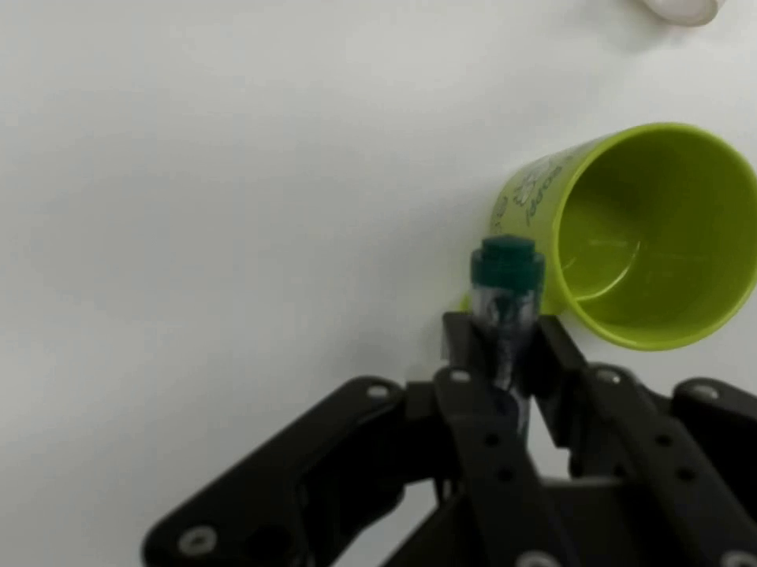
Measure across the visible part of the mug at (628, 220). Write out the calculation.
Real span: about 8.5 cm
Opposite edges: (601, 138), (672, 348)
Apparent span = sqrt((672 - 601)^2 + (348 - 138)^2) = 222 px
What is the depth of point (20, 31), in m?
0.271
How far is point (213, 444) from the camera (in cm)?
30.8
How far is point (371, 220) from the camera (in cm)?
30.1
